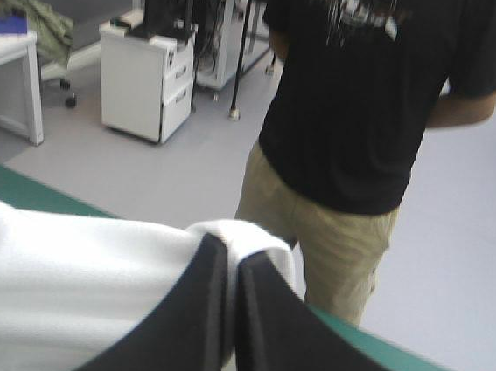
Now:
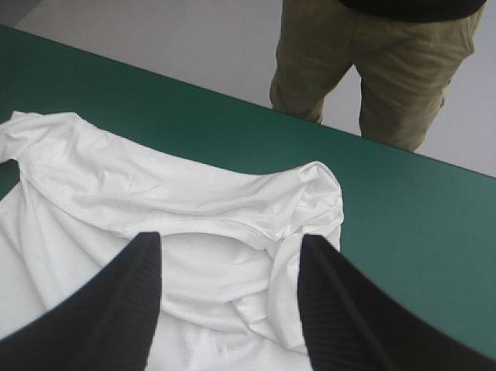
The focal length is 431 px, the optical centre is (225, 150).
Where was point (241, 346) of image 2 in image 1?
out of view
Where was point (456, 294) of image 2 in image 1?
out of view
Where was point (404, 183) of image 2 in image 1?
hidden
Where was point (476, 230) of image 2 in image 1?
out of view
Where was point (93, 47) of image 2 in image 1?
[70, 194]
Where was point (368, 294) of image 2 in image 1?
on the gripper
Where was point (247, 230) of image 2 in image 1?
out of view
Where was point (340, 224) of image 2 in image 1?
out of view
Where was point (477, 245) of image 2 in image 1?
out of view
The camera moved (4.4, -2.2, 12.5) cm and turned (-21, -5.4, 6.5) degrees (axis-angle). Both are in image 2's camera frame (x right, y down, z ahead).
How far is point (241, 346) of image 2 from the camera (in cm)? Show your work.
Same point in image 1: out of view, so can't triangulate
Depth by eye ≈ 48.6 cm
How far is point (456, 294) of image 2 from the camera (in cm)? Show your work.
Same point in image 1: out of view, so can't triangulate
Depth by eye ≈ 52.3 cm
